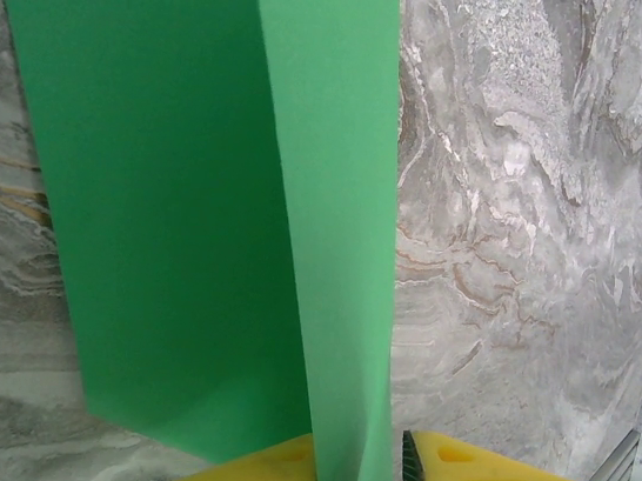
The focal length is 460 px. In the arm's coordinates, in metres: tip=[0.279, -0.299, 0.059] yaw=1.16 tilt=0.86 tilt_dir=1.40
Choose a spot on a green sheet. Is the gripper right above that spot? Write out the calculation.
Green sheet: at (212, 355)
Spot straight below the gripper: (275, 402)
Gap right in the image ≈ -0.013 m
Gap up in the image ≈ 0.016 m
Image right, in the arm's axes = (cos(yaw), sin(yaw)) = (cos(1.16), sin(1.16)) = (0.399, 0.917)
Image up, in the arm's axes = (-sin(yaw), cos(yaw)) = (-0.917, 0.399)
Move = gap right * image right + gap up * image up = -0.013 * (0.399, 0.917) + 0.016 * (-0.917, 0.399) = (-0.020, -0.006) m
Goal = tip + move = (0.279, -0.299) + (-0.020, -0.006) = (0.259, -0.305) m
Length of the move = sqrt((-0.020)^2 + (-0.006)^2) = 0.021 m
Lined up (within 0.02 m)? 0.021 >= 0.02, so no
